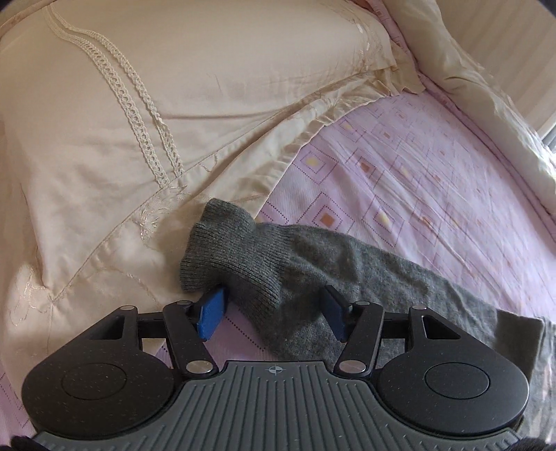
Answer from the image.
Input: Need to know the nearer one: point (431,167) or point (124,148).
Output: Point (124,148)
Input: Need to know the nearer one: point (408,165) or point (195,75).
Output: Point (195,75)
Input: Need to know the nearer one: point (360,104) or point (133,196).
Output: Point (133,196)
